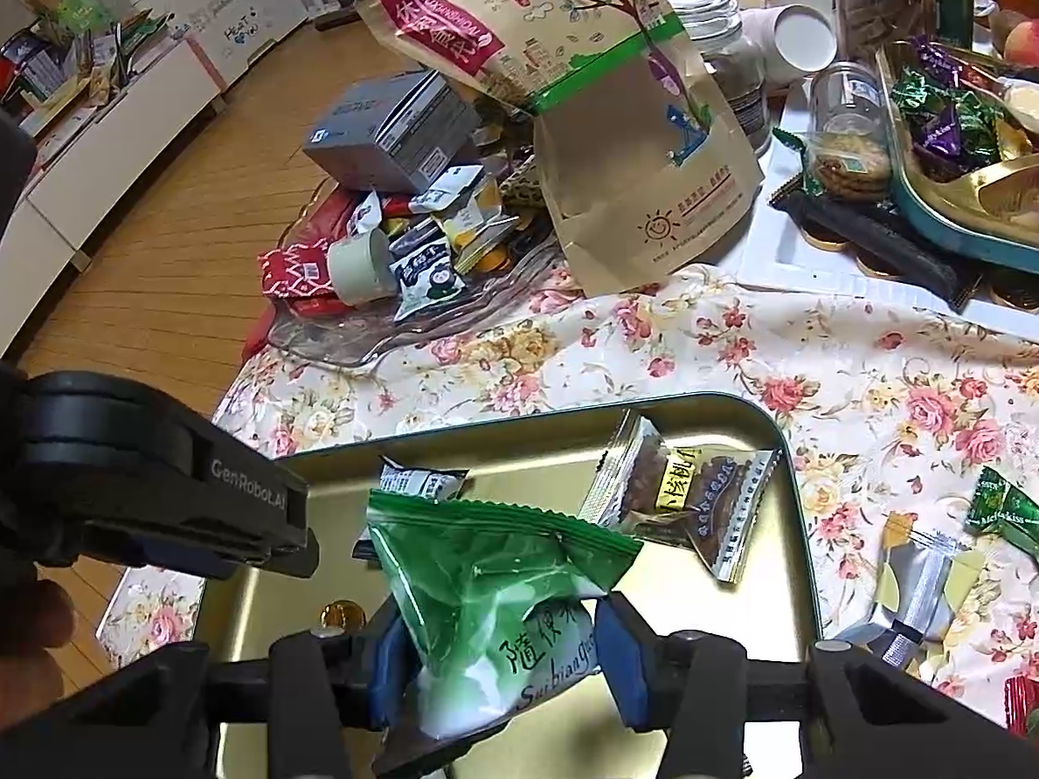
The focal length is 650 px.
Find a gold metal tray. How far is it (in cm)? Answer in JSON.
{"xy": [543, 458], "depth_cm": 34.0}
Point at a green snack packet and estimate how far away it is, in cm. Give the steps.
Location: (490, 584)
Endpoints: (484, 729), (506, 503)
Apparent span = sqrt((506 - 484)^2 + (729 - 503)^2) = 227 px
True span: about 4.3 cm
Distance = focal length * true span / apparent span = 650 * 4.3 / 227 = 12.3 cm
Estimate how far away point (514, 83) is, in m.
0.30
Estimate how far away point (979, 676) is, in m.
0.21
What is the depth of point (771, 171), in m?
0.38
